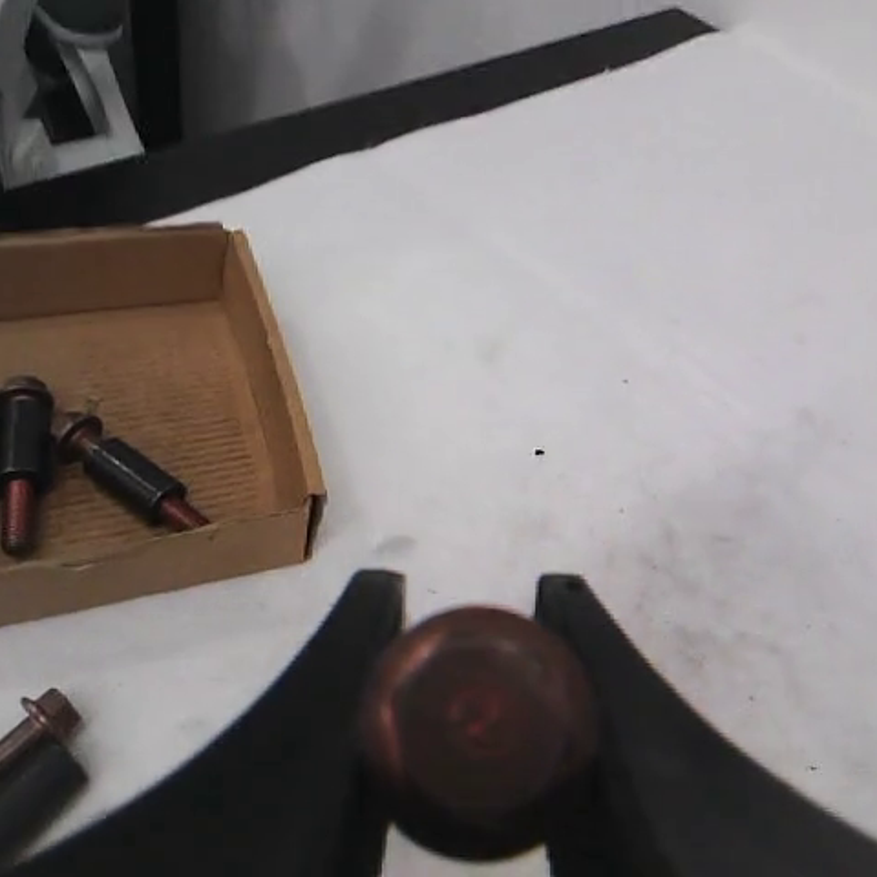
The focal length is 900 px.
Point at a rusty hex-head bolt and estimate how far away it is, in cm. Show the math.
Location: (479, 739)
Edge pixels: (405, 831), (541, 627)
Apparent size = √((541 - 405)² + (831 - 627)²) = 245 px
Actual size ≈ 2.1 cm
Distance from the camera = focal length × actual size / apparent size = 900 × 2.1 / 245 = 7.7 cm
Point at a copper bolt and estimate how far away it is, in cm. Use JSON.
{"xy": [52, 717], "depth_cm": 26.5}
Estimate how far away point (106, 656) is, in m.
0.296
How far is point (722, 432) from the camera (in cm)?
42.2
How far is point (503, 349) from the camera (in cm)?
43.6
